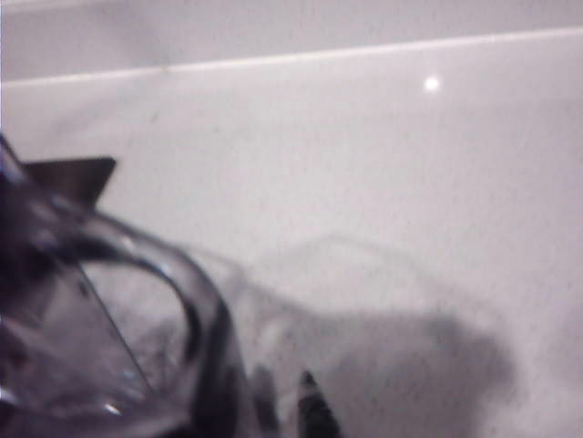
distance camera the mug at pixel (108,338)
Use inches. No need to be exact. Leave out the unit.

6

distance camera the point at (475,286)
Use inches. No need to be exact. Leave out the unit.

6

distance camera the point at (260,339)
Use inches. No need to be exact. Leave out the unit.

6

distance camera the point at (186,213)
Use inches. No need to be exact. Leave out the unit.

8

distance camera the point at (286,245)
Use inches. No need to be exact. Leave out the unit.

7

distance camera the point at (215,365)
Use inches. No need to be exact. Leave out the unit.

6

